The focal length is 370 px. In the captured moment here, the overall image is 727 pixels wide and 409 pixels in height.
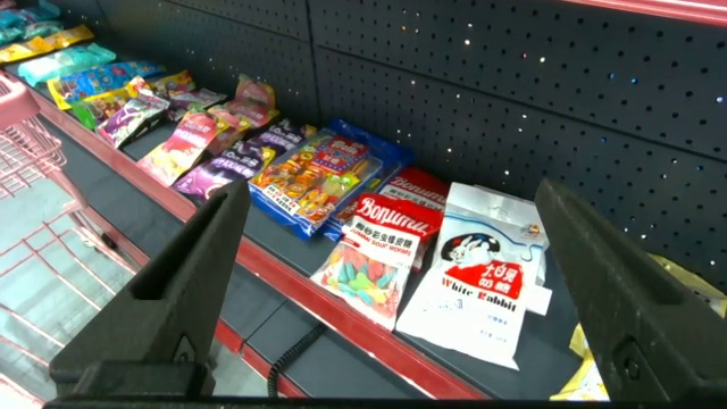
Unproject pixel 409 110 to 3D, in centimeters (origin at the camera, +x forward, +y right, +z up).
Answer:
(60.5, 7.3, 15.7)

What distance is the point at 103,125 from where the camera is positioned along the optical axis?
754 millimetres

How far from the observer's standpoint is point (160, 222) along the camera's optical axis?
1069 mm

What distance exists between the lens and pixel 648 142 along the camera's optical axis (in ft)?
1.42

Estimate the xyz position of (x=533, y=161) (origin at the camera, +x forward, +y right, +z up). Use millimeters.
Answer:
(533, 241, 65)

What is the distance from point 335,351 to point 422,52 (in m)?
0.62

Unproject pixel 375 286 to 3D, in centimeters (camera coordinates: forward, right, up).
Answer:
(47.2, 1.4, -10.0)

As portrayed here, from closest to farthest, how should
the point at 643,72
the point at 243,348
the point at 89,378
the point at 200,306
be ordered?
the point at 89,378, the point at 200,306, the point at 643,72, the point at 243,348

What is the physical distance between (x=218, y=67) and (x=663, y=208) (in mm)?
869

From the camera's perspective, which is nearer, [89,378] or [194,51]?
[89,378]

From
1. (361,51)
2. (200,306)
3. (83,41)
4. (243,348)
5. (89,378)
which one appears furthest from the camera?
(83,41)

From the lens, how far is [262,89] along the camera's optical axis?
79.1 centimetres

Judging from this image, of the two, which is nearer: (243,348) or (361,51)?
(361,51)

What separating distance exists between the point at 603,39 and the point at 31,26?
5.156ft

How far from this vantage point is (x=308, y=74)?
69.0 cm

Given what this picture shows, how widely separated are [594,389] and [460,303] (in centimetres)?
15.1

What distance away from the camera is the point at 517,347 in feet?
1.41

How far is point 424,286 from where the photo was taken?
0.46 metres

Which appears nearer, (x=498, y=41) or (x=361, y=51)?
(x=498, y=41)

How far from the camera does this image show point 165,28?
89.0 centimetres

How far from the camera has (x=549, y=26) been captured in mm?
419

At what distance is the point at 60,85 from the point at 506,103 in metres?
0.93

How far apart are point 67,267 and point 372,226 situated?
3.709 feet
